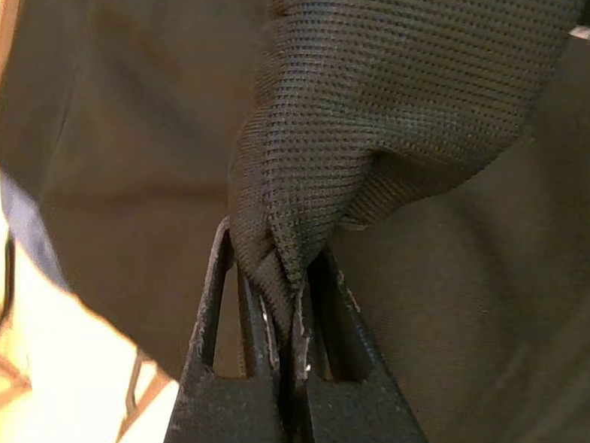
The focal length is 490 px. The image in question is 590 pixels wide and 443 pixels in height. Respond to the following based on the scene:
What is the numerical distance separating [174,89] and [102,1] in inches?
3.52

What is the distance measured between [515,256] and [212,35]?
231 mm

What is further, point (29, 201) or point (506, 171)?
point (29, 201)

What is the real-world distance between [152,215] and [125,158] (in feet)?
0.162

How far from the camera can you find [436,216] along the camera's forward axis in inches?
11.87

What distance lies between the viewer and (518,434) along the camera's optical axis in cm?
29.5

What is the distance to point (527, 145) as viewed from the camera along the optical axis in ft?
0.913

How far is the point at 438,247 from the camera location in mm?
301

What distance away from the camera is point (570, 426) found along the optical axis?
0.930 ft

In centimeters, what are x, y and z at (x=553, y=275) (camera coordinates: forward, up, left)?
(28.7, -3.0, -14.0)

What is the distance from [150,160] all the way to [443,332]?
0.234 meters

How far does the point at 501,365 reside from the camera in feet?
0.973

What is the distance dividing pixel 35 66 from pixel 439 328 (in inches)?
14.26

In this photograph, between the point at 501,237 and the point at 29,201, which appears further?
the point at 29,201

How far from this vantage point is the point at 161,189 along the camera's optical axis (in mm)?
361

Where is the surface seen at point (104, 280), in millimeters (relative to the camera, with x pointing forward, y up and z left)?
(401, -52, 166)

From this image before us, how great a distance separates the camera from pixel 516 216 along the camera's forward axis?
0.951ft

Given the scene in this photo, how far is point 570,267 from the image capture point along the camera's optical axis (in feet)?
0.931

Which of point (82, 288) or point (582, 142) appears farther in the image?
point (82, 288)

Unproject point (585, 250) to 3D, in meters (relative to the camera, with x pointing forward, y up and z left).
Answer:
(0.279, -0.015, -0.151)

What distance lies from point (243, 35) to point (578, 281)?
0.790ft
